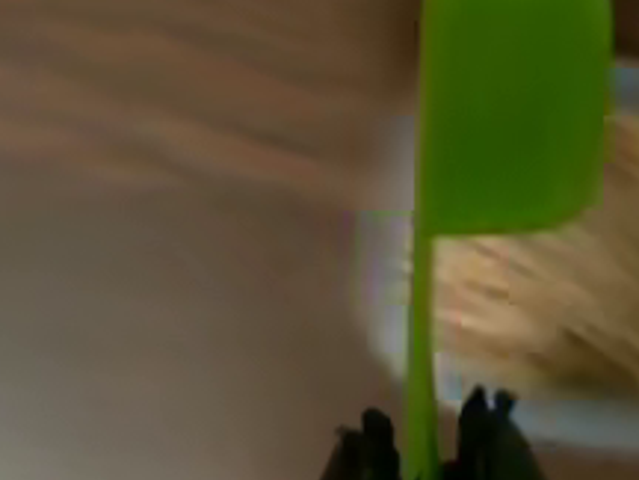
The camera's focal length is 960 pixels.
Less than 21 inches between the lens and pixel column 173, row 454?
Yes

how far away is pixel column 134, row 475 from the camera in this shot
34.3 centimeters

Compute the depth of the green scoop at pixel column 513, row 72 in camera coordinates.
11.4 centimeters

